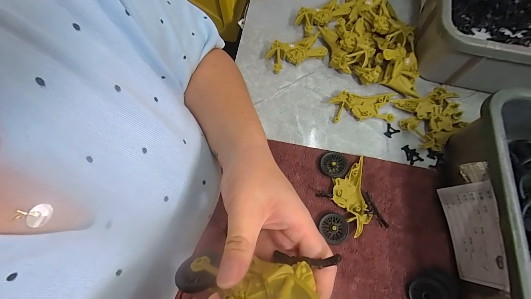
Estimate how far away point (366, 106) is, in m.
0.372
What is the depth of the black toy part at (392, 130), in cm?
37.0
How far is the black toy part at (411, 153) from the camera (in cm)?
35.7
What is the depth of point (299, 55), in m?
0.402
